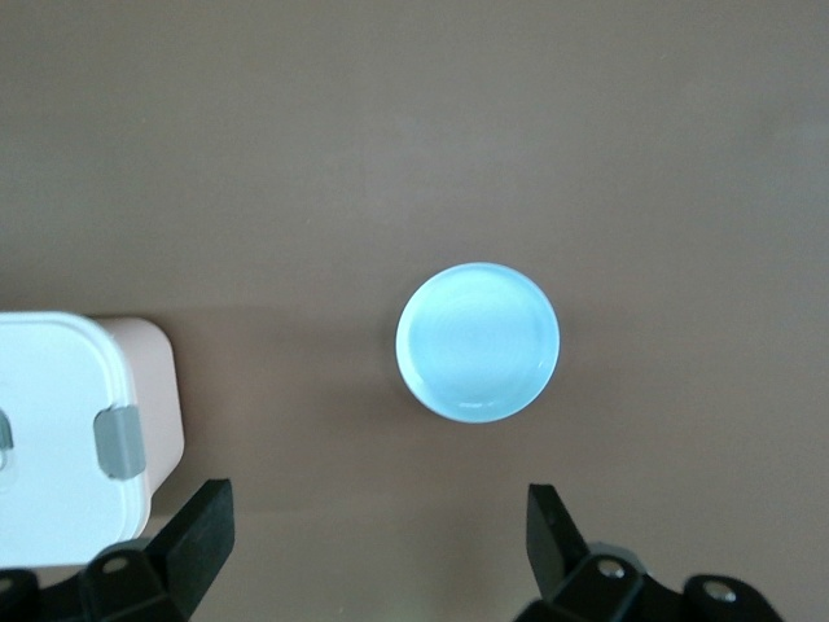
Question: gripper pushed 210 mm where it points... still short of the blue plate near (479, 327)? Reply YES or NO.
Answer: YES

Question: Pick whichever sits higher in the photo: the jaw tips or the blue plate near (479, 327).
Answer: In the photo, the blue plate near (479, 327) appears higher than the jaw tips.

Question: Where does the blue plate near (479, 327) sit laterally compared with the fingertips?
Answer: 86 mm to the right or so.

